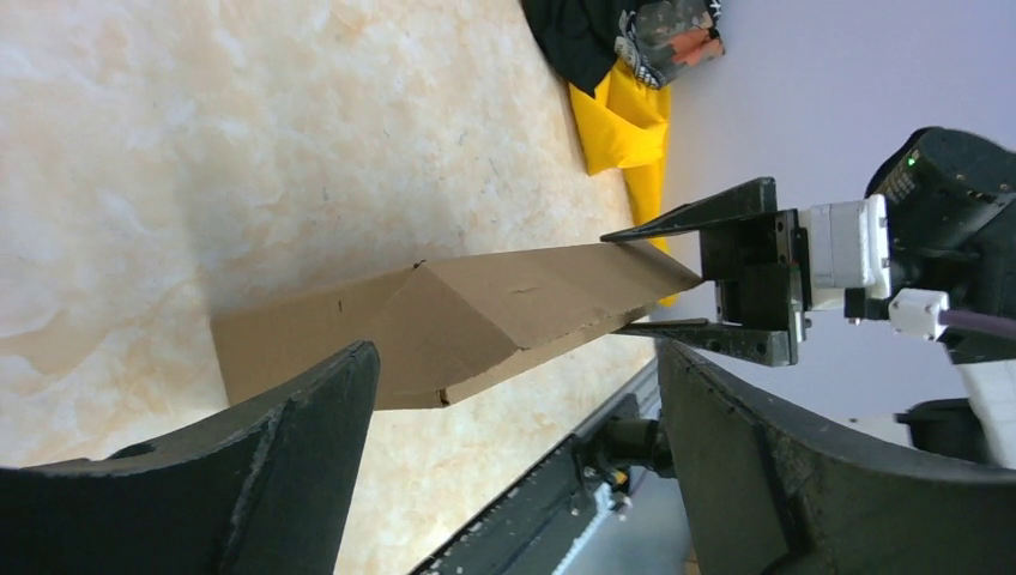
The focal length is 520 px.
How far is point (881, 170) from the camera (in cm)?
32.8
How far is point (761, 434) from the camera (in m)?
0.087
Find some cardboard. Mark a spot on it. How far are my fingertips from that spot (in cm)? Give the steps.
Where the fingertips would meet: pixel (516, 355), depth ≈ 14.9 cm
Cardboard: pixel (471, 318), depth ≈ 20.1 cm
Forward = object depth - fingertip depth = 20.1 - 14.9 = 5.2 cm
Right of the fingertips ≈ -1.7 cm
Down from the fingertips ≈ -0.7 cm
Distance = sqrt(forward^2 + right^2 + down^2) = sqrt(5.2^2 + (-1.7)^2 + (-0.7)^2) = 5.5 cm
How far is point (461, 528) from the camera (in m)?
0.476
